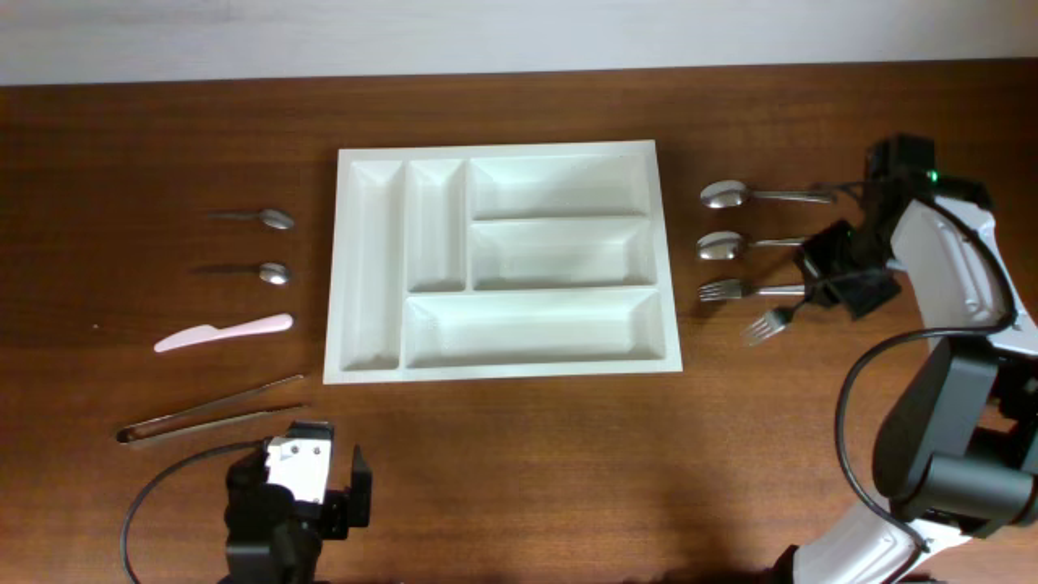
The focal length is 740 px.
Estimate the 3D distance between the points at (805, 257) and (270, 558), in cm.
61.1
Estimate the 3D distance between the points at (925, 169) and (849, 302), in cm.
15.8
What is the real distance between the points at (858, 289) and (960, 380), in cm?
32.8
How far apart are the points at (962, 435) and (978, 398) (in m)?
0.03
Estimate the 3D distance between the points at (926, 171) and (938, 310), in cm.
21.9
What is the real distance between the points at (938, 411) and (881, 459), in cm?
7.5
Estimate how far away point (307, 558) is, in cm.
66.8
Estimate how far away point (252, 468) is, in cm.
74.9
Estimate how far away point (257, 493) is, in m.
0.63
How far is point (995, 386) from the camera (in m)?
0.50
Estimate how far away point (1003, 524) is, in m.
0.50
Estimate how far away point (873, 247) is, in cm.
71.1
